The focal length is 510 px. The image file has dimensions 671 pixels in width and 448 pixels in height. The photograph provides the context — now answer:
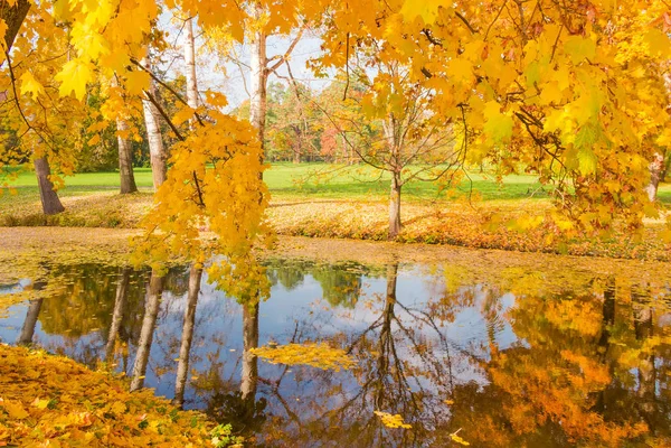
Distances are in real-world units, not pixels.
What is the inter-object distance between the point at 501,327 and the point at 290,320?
292 cm

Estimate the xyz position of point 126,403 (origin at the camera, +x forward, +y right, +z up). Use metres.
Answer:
(4.20, -1.72, -1.48)

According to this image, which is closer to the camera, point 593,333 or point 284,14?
point 284,14

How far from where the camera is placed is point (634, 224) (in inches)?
170

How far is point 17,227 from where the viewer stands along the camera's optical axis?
15.8 meters

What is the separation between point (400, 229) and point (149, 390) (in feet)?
31.0

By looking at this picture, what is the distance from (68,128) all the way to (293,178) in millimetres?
6612

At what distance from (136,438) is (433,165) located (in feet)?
32.2

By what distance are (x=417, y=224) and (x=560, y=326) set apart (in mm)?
7282

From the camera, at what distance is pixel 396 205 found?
1312 centimetres

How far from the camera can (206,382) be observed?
5.12 metres

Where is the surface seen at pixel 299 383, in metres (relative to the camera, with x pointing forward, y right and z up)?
(5.10, -0.36, -1.59)

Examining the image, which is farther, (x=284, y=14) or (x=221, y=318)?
(x=221, y=318)

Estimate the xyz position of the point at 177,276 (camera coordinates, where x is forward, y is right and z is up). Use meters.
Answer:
(9.89, -3.07, -1.01)

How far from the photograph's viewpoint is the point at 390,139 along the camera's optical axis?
12391 mm

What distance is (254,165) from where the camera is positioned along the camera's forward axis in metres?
5.36

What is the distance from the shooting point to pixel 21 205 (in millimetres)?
20047

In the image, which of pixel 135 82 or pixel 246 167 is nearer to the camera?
pixel 135 82

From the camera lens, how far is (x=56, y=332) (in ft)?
21.3

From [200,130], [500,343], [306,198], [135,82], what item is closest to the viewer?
[135,82]

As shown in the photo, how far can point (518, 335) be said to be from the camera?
6676mm

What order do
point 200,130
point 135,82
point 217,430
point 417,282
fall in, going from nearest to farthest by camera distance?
1. point 135,82
2. point 217,430
3. point 200,130
4. point 417,282

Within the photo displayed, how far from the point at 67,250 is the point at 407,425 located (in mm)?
10442
